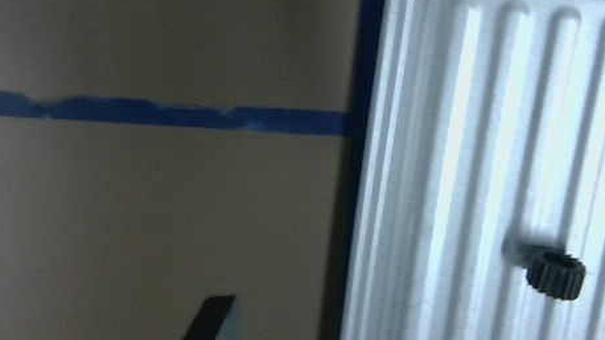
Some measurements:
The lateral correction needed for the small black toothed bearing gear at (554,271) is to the right.
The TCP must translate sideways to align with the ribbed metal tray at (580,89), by 6.7 cm to the right.
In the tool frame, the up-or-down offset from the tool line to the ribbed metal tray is 4.8 cm up.
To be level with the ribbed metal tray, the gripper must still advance 8.4 cm.
